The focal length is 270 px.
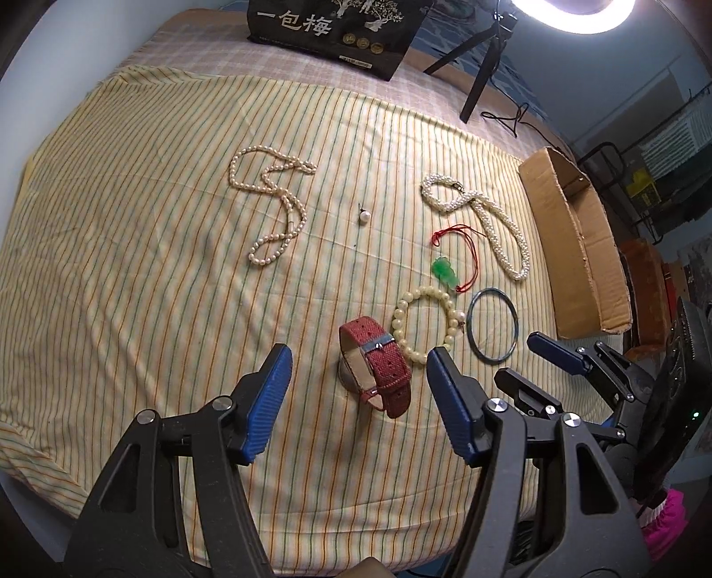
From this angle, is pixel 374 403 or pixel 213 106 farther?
pixel 213 106

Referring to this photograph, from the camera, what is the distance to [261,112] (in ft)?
0.728

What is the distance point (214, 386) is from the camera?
0.489ft

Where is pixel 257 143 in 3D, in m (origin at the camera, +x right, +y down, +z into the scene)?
(-0.088, -0.120, 0.210)

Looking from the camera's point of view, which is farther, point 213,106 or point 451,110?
point 451,110

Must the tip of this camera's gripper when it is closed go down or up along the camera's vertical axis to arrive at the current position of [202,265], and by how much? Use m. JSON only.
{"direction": "up", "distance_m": 0.045}

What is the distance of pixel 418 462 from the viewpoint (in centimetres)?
17.3

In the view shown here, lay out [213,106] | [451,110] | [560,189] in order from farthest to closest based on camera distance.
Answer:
[451,110] > [560,189] > [213,106]

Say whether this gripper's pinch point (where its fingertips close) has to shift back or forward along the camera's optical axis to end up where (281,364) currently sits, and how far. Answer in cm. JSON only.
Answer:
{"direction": "back", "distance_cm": 2.0}

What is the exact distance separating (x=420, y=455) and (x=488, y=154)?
14.15 inches

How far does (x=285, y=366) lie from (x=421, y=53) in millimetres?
590

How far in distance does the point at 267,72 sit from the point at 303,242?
0.777 feet

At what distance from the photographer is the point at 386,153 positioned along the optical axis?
0.254 meters

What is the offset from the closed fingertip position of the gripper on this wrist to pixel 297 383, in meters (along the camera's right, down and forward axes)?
(-0.039, 0.032, 0.038)

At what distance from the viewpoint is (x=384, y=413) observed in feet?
0.585

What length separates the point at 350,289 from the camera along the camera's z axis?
7.83 inches

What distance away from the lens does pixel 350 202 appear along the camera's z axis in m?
0.222

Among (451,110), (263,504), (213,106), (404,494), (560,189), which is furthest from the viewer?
(451,110)

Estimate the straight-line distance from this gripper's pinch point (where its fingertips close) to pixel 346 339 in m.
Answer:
0.032

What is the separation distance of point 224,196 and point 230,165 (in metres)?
0.033

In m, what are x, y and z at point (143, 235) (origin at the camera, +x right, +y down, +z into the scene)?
(-0.157, -0.033, 0.156)

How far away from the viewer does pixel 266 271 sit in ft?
0.599

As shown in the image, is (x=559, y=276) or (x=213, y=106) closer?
(x=213, y=106)

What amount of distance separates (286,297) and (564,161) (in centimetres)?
43.2

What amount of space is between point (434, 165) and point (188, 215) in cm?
24.2

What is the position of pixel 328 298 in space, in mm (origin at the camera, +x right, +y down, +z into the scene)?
(-20, 12, 191)

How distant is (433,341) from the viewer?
0.207 meters
